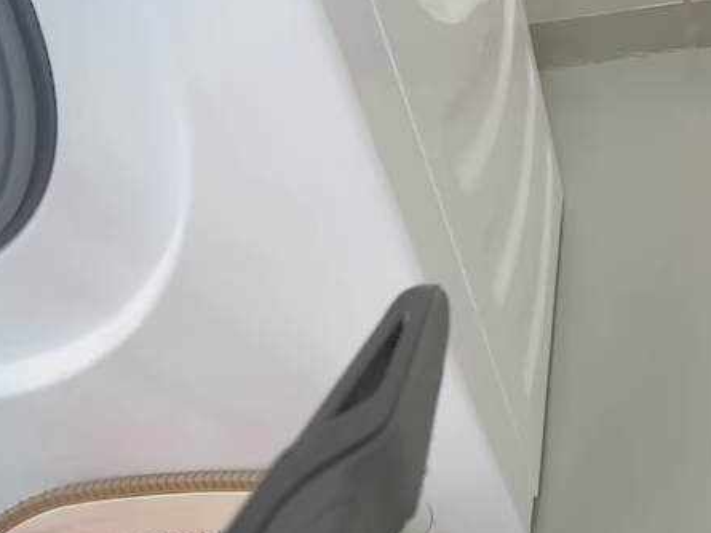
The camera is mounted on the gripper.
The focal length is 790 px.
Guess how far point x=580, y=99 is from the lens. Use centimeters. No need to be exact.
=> Around 109 centimeters.
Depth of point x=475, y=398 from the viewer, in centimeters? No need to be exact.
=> Around 47 centimeters.
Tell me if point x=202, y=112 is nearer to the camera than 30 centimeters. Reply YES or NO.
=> NO.
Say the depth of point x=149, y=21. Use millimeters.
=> Around 362 millimeters.
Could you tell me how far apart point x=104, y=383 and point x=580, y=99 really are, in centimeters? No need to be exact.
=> Around 80 centimeters.
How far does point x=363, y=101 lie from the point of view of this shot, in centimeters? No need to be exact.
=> Around 35 centimeters.
